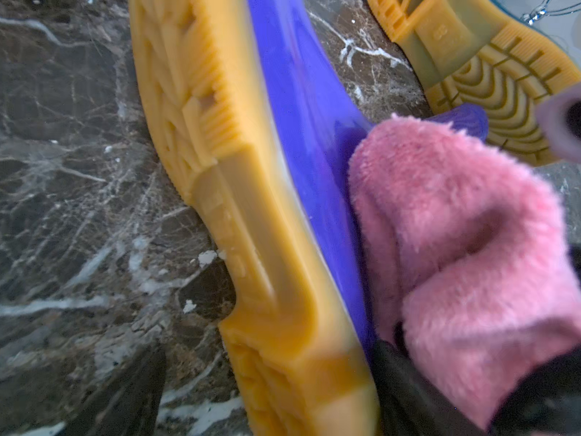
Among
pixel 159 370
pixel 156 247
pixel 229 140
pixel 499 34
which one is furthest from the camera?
pixel 499 34

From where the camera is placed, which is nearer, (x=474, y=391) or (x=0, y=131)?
(x=474, y=391)

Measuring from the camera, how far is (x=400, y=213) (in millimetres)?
86

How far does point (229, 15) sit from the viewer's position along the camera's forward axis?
0.061m

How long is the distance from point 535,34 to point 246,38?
0.263m

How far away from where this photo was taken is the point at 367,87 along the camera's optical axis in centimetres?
22.5

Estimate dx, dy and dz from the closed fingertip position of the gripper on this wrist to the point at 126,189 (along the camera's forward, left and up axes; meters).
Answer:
(0.014, 0.069, 0.063)

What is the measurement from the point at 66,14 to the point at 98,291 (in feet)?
0.426

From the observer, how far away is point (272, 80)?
0.237 feet

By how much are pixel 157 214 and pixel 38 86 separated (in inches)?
2.92

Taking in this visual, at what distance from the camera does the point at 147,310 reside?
0.103 meters

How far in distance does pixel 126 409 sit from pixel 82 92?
0.128 m

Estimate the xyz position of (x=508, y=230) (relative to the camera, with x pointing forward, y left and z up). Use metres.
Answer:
(0.069, -0.056, -0.003)

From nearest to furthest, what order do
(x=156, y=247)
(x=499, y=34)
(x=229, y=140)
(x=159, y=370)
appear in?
(x=229, y=140) < (x=159, y=370) < (x=156, y=247) < (x=499, y=34)

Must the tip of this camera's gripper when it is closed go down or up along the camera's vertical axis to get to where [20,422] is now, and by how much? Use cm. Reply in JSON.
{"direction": "down", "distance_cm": 1.7}

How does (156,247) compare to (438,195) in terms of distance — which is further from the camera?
(156,247)

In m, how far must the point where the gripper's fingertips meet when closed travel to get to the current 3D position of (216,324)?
0.035

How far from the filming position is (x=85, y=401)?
86 mm

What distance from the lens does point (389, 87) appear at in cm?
24.3

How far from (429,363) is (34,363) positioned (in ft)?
0.439

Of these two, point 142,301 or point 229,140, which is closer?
point 229,140

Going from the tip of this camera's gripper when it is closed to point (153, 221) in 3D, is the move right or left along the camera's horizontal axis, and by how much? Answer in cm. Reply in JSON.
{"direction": "left", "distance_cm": 5.7}

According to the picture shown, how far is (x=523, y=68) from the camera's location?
217 millimetres

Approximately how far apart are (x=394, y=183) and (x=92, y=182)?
12.6 centimetres

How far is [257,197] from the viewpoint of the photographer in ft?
0.209

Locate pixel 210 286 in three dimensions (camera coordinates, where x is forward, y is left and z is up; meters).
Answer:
(0.119, 0.041, -0.032)

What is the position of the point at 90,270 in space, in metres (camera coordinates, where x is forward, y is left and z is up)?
(0.095, 0.085, -0.021)
